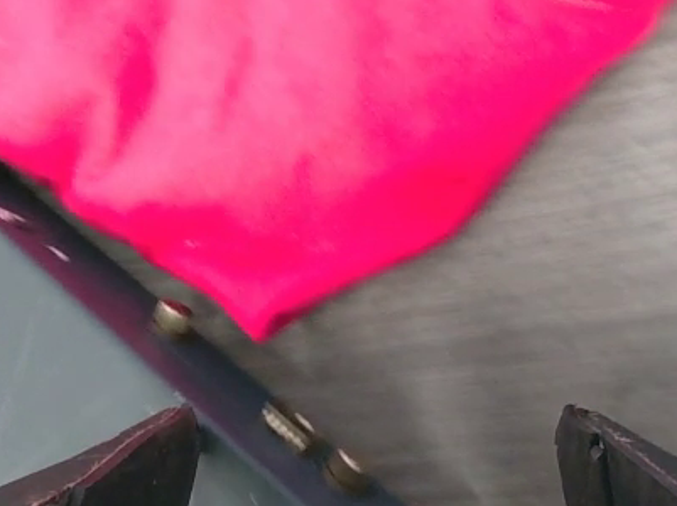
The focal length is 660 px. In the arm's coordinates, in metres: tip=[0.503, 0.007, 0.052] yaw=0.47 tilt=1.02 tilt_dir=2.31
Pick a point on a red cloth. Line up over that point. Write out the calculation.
Red cloth: pixel (279, 115)
Where the gripper would land: (424, 423)
Error right in the picture ≈ -0.033 m
Error up in the picture ≈ 0.082 m
Picture right, in the arm's axes = (cos(yaw), sin(yaw)) = (cos(0.47), sin(0.47)) = (0.892, 0.453)
Picture up, in the arm's axes = (-sin(yaw), cos(yaw)) = (-0.453, 0.892)
Move = error right · picture right + error up · picture up = -0.033 · (0.892, 0.453) + 0.082 · (-0.453, 0.892) = (-0.067, 0.058) m
New position = tip + move = (0.503, 0.007) + (-0.067, 0.058) = (0.436, 0.065) m
Distance to move = √((-0.067)² + 0.058²) = 0.089 m
Lined up already (within 0.02 m)? 0.089 ≥ 0.02, so no
